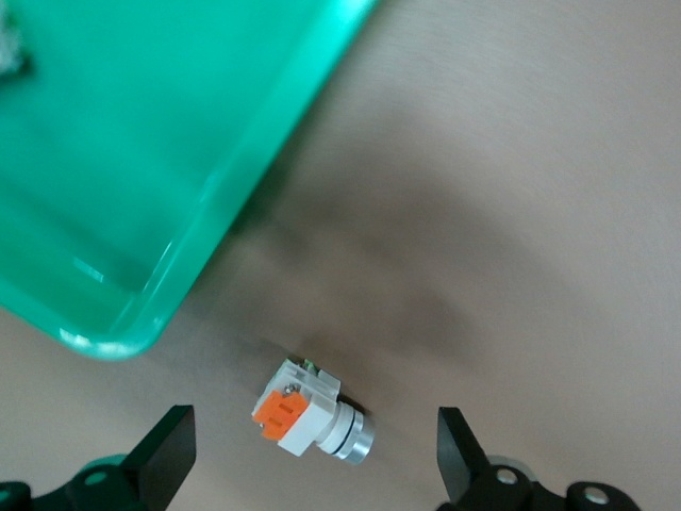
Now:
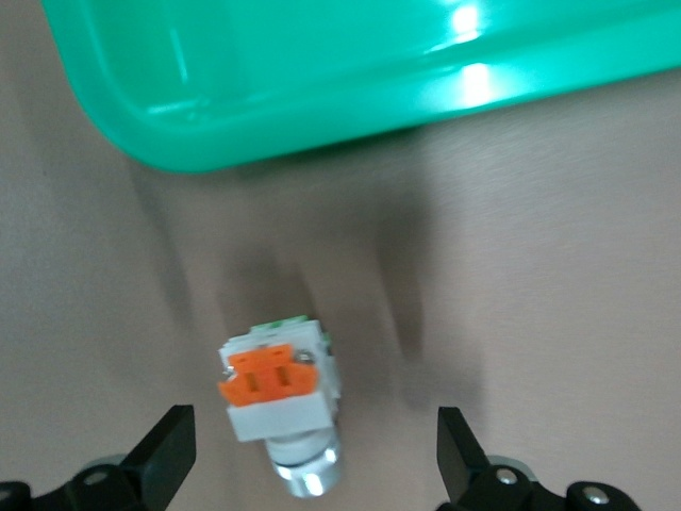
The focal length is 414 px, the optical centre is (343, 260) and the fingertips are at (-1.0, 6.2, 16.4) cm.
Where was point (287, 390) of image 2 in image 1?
[295, 413]
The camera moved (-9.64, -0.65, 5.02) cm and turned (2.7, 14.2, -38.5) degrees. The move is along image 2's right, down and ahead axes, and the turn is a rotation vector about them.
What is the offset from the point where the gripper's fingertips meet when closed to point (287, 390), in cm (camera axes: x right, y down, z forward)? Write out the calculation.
Match in image 1: (295, 413)
Lens distortion: small
Without the rotation = (295, 413) rotated by (-2.7, -14.2, 38.5) degrees = (87, 343)
Disparity in x = 87 - 287 = -200 px
Pixels from centre = 87 - 343 = -256 px
Depth = (focal length × move right - pixels from centre × move ahead) / disparity = (414 × (-9.64) - (-256) × 5.02) / (-200) = (-3990.96 - (-1285.12)) / (-200) = -2705.84 / (-200) = 13.5 cm
Right of the camera = (x - centre x) × depth / focal length = (287 - 343) × 13.5 / 414 = -1.8 cm
Down from the camera = (y - centre y) × depth / focal length = (390 - 260) × 13.5 / 414 = 4.2 cm
From the fingertips = (right, down, depth) - fingertips = (-1.8, 4.2, 13.5) - (-1.0, 6.2, 16.4) = (-0.8, -2.0, -2.9) cm
If I closed now, would that point be between the fingertips? no
